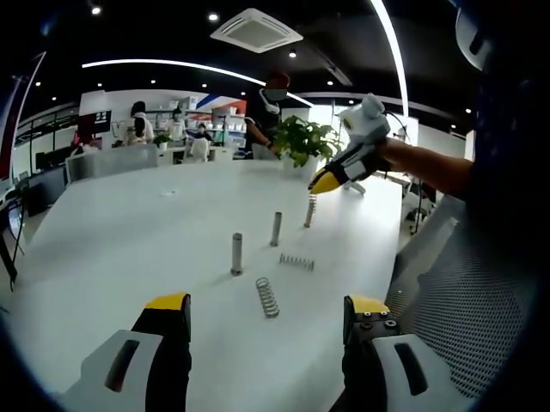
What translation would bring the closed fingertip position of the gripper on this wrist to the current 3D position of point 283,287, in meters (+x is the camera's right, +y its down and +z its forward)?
(0.010, 0.037, 0.103)

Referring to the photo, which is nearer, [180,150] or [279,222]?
[279,222]

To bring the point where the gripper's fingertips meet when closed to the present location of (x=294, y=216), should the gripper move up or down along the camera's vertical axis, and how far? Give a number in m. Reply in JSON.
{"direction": "up", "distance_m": 0.049}

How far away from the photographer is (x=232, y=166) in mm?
1071

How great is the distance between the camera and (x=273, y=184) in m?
0.75

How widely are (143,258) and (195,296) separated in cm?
11.8

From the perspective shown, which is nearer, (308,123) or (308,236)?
(308,236)

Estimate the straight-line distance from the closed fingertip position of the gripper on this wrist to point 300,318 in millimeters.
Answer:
86

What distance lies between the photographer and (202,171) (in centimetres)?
88.5

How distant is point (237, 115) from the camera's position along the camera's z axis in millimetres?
4998

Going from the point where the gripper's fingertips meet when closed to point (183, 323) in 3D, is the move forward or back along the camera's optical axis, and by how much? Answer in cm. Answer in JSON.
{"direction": "back", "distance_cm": 4.4}

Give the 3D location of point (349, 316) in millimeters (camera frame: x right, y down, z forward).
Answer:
(44, 59, 85)

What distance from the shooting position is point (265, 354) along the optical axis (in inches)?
5.10

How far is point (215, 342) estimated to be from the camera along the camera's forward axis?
13.4 centimetres

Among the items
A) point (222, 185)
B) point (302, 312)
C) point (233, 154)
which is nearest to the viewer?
point (302, 312)

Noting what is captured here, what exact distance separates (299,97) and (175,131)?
4248 millimetres

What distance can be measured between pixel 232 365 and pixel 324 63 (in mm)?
4819

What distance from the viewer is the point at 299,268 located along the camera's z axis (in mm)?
260

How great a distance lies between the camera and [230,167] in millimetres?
1041

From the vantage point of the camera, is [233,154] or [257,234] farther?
[233,154]

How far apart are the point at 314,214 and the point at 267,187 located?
263mm

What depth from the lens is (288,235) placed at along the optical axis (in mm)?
352

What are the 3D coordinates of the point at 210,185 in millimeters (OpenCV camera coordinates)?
(-224, -99, 636)

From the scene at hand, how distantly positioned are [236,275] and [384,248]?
0.30 metres

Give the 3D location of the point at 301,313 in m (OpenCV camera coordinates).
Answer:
(0.033, 0.114, 0.181)

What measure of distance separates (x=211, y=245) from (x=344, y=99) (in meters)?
6.28

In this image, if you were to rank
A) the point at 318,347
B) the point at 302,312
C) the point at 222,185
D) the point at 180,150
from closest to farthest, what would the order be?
1. the point at 318,347
2. the point at 302,312
3. the point at 222,185
4. the point at 180,150
